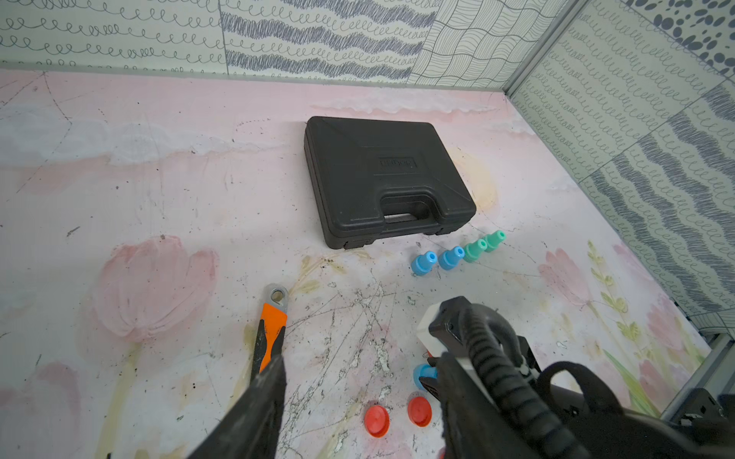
**The gripper needs to line up with the black case at (381, 166); what side-to-side move does that take? Reply in plain English.**
Relative to the jaws, the side-to-side position of the black case at (381, 166) is 0.027 m right.

**What's the remaining forward stroke to the black case at (381, 166)? Reply in plain English.**
The along-axis distance from the fingertips to the black case at (381, 166) works out to 0.303 m.

